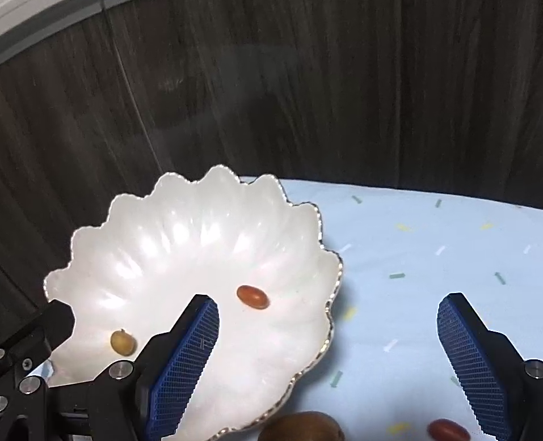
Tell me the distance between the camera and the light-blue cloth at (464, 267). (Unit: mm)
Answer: 301 mm
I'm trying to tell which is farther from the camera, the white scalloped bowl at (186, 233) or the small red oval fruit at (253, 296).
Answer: the white scalloped bowl
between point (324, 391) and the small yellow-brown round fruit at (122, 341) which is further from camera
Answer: the small yellow-brown round fruit at (122, 341)
